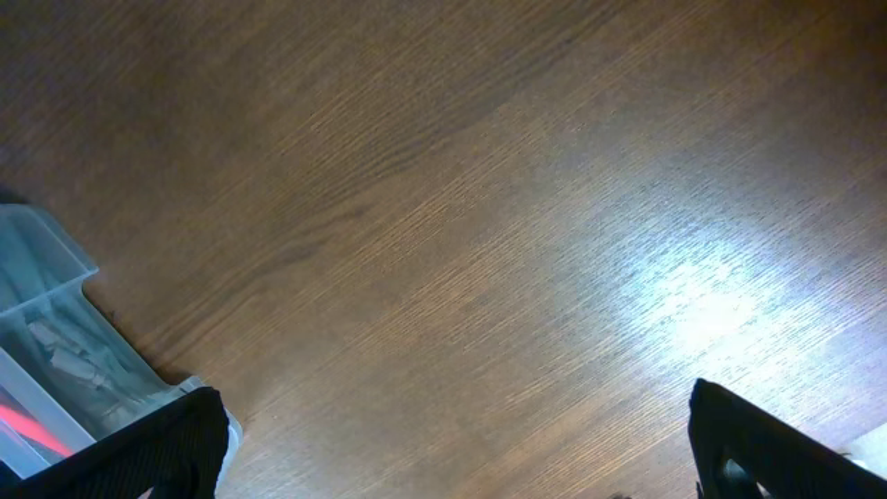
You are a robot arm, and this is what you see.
Q: Find the left/right offset of the container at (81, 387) relative to the tips of the gripper. Report lengths in centimeters. Round it.
A: About 26 cm left, I think.
Q: What is the distance between the camera and the container? Report lengths in centimeters. Round it.
A: Around 33 cm.
